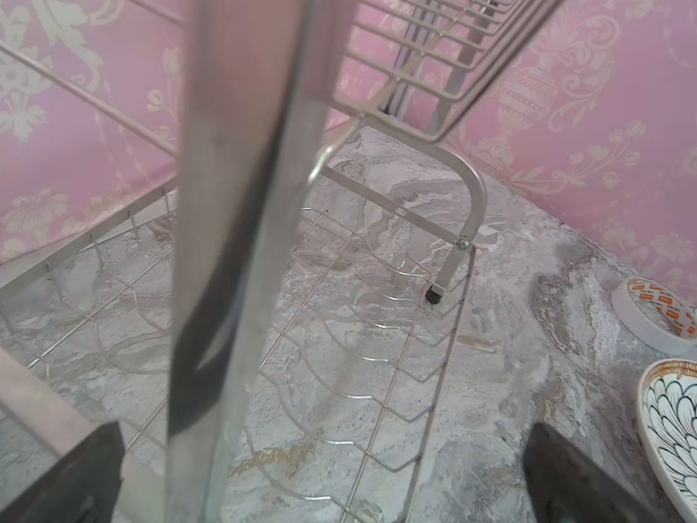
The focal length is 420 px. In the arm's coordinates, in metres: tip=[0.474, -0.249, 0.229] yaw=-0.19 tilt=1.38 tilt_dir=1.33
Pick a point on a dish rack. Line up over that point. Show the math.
Dish rack: at (312, 306)
Where the gripper would land: below the image
Offset right in the image ≈ 0.047 m
Offset up in the image ≈ 0.219 m
Image right, in the arm's axes = (cos(yaw), sin(yaw)) = (cos(-0.19), sin(-0.19)) = (0.982, -0.189)
Image up, in the arm's axes = (-sin(yaw), cos(yaw)) = (0.189, 0.982)
Move = offset right × image right + offset up × image up = 0.047 × (0.982, -0.189) + 0.219 × (0.189, 0.982) = (0.088, 0.206) m
New position = tip + move = (0.474, -0.249) + (0.088, 0.206) = (0.562, -0.043) m
Distance to move = √(0.088² + 0.206²) = 0.224 m
Already lined up (within 0.02 m)? 0.224 ≥ 0.02, so no
